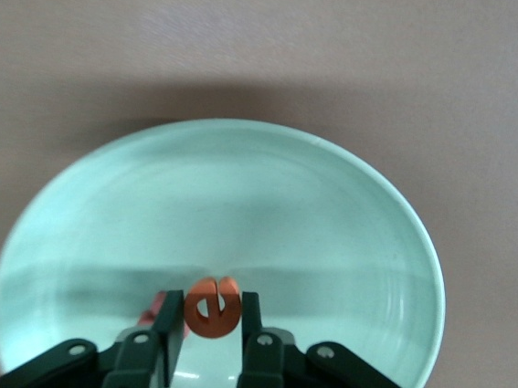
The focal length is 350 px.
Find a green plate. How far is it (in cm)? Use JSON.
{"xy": [267, 205], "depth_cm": 16.2}
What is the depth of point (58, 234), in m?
0.153
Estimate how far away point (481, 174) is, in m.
0.166
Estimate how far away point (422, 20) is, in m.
0.146
